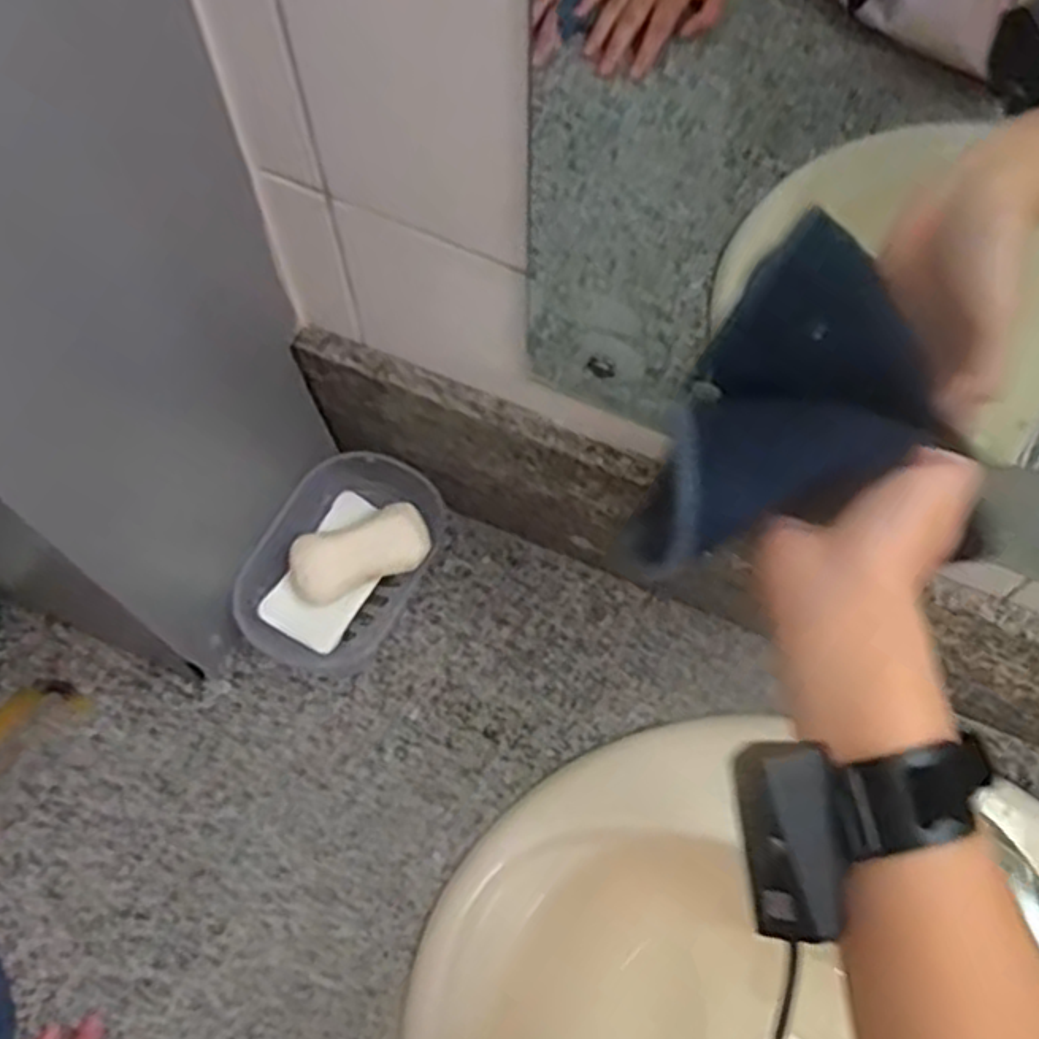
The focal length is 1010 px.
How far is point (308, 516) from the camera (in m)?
0.650
